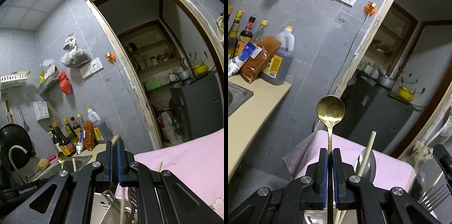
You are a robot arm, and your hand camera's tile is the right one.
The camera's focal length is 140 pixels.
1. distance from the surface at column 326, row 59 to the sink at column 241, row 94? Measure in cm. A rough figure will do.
40 cm
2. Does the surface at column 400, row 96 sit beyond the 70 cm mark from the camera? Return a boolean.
true
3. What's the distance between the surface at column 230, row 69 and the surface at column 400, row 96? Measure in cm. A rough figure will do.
140 cm
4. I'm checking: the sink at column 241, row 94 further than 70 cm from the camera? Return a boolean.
false
